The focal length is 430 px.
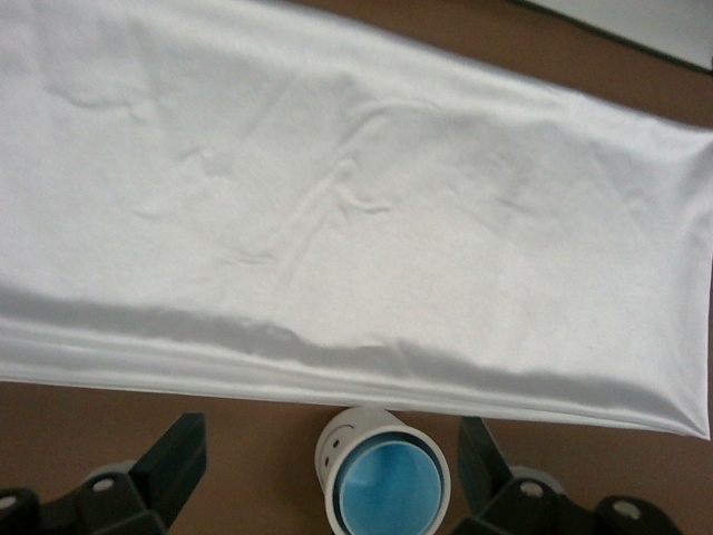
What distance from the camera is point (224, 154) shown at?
0.378 m

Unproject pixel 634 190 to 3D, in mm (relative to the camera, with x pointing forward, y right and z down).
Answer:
(483, 309, -93)

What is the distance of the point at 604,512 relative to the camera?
96 mm

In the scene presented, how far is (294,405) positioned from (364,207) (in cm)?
18.9

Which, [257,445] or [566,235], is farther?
[566,235]

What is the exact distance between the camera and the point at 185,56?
1.232ft

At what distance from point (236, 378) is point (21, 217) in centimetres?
21.1

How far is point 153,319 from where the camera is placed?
350 millimetres

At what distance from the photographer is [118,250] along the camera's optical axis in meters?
0.351

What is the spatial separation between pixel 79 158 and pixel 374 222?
0.254 meters

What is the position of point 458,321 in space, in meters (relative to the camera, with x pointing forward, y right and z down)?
(0.418, 0.095, 0.048)

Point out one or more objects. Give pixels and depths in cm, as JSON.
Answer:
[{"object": "mug", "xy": [347, 430], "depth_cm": 34.1}]

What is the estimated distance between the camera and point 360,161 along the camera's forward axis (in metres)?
0.407

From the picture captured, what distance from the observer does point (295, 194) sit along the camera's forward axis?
0.390 metres

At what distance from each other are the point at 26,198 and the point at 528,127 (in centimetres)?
46.6

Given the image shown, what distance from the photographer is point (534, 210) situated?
449 millimetres

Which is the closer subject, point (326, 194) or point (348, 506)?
point (348, 506)
